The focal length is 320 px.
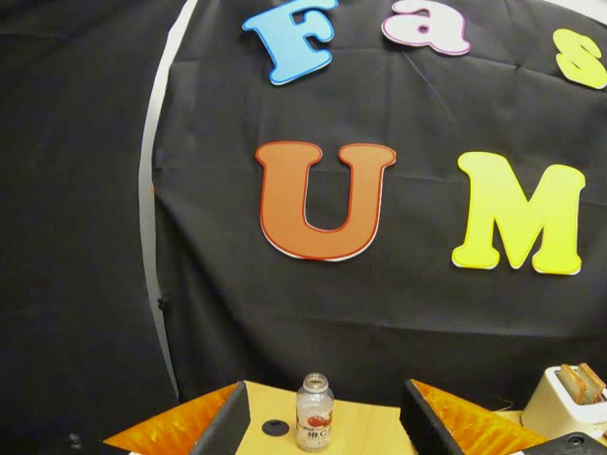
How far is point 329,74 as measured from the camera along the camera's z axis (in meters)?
0.651

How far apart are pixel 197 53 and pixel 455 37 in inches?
25.83

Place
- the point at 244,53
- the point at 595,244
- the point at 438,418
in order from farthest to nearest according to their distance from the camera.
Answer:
the point at 244,53 → the point at 595,244 → the point at 438,418

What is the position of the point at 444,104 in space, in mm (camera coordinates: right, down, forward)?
(298, -318, 596)

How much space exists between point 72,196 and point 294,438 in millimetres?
726

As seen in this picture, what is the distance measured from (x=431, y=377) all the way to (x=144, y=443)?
0.712 meters

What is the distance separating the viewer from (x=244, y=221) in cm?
70.9

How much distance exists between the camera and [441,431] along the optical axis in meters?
0.081

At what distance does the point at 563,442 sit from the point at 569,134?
0.776 m

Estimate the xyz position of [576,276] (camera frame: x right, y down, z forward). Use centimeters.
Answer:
(62.2, 10.9, 51.2)

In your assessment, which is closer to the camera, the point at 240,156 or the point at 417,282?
the point at 417,282

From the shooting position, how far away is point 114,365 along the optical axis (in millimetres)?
620

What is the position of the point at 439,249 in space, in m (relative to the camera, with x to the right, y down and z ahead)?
(0.282, 0.047, 0.610)

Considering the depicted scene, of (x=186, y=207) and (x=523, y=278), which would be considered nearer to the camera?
(x=523, y=278)

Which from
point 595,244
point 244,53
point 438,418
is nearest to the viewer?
point 438,418

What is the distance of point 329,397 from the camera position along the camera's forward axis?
1.408 feet

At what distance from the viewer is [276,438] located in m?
0.470

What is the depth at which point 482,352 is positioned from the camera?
57.7 cm

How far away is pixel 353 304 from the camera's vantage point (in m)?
0.654

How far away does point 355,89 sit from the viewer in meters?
0.640

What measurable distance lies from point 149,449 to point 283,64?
80.3 centimetres

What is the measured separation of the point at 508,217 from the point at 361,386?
0.558 meters
